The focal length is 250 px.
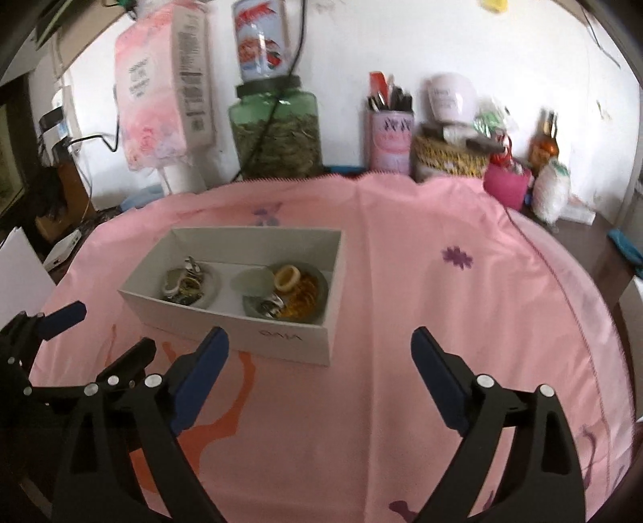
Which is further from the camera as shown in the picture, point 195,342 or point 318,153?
point 318,153

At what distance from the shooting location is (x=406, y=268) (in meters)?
0.216

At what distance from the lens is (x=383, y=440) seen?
113 mm

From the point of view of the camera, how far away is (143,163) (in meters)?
0.268

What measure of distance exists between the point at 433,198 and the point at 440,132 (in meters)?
0.092

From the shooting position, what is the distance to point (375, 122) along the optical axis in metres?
0.269

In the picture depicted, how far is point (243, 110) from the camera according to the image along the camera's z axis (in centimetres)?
25.3

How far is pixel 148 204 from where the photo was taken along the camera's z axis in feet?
1.061

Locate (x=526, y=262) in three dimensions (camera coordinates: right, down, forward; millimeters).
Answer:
(229, -1, 201)

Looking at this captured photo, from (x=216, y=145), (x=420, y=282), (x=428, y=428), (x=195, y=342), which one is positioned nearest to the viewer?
(x=428, y=428)

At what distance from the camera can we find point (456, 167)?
0.246 meters

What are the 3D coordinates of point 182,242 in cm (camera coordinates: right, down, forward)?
(-14.6, -2.2, 23.6)

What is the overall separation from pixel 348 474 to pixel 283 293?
135 millimetres

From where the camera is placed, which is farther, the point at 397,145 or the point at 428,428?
the point at 397,145

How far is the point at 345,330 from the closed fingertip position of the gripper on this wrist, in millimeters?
51

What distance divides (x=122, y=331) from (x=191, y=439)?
13.9 centimetres

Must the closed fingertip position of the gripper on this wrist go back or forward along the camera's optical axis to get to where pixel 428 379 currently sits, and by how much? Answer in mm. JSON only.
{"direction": "back", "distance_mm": 43}

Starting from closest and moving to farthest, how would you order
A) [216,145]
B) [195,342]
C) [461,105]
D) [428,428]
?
[428,428] → [195,342] → [461,105] → [216,145]

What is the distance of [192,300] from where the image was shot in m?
0.201

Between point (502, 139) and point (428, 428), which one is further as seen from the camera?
point (502, 139)

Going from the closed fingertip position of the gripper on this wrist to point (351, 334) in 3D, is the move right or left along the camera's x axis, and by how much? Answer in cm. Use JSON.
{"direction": "right", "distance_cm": 2.2}

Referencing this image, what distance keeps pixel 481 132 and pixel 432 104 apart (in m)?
0.084

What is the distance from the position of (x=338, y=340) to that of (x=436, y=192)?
0.221m

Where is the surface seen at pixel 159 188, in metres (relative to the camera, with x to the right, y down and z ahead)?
(-0.321, -0.152, 0.403)

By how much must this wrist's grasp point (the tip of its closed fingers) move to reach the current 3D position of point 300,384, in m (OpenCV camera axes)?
(-0.013, 0.042, 0.018)

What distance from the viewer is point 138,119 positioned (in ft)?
0.764
